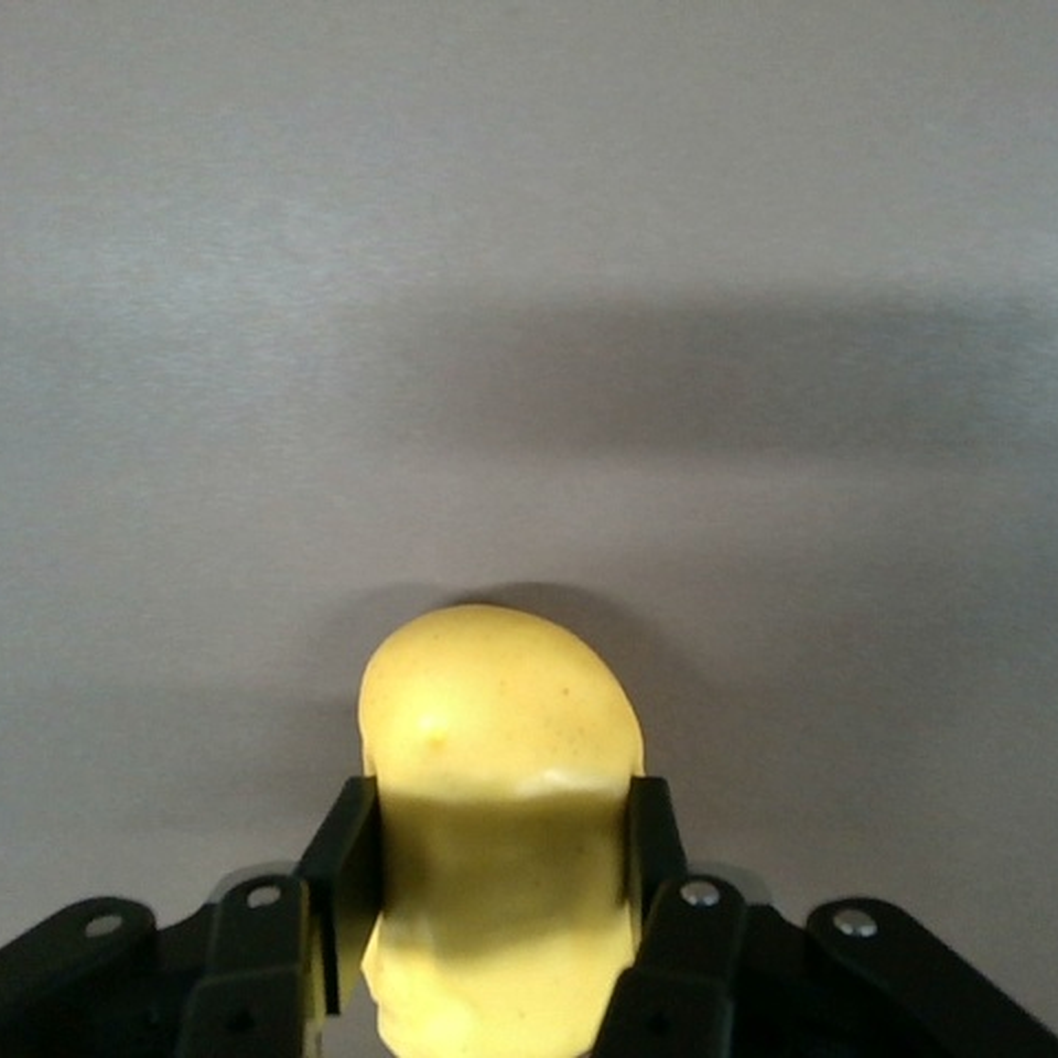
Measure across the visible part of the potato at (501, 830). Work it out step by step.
Real size ≈ 4.0 cm
Edges: (384, 830), (622, 830)
Size in the image = 622 − 384 = 238 px
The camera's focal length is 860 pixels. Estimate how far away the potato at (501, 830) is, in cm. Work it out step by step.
Distance = focal length × real size / size in the image = 860 × 4.0 / 238 = 14.5 cm
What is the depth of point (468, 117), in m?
0.155
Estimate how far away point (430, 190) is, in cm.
15.8
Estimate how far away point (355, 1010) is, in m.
0.192
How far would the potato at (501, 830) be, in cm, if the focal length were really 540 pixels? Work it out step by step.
Distance = focal length × real size / size in the image = 540 × 4.0 / 238 = 9.1 cm
